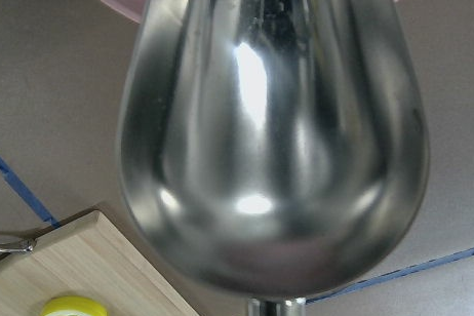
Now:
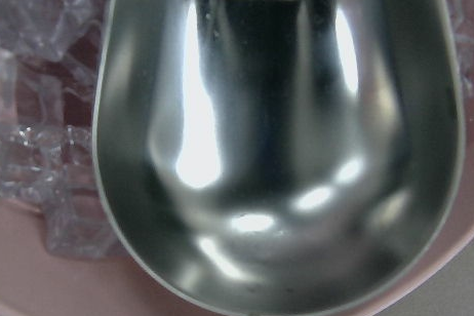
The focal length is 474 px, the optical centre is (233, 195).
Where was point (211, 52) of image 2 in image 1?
out of view
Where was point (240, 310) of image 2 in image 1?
moved
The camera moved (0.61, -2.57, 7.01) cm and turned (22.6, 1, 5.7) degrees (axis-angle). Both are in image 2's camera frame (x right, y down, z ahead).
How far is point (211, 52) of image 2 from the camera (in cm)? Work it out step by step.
Same point in image 1: out of view, so can't triangulate
Estimated depth: about 14.0 cm
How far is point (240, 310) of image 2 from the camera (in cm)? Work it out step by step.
Same point in image 1: it moved, so can't triangulate
Estimated depth: about 11.9 cm
